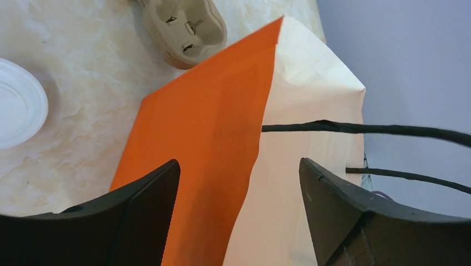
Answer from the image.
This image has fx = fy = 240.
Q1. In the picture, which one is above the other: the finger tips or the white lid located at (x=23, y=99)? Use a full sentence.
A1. The white lid located at (x=23, y=99) appears above the finger tips in the picture.

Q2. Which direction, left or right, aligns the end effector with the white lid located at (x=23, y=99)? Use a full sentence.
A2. For alignment with the white lid located at (x=23, y=99), the direction of travel is left.

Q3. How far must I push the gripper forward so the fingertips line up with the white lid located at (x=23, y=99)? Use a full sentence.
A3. Along where the gripper points, the separation between its tips and the white lid located at (x=23, y=99) is 4.2 in.

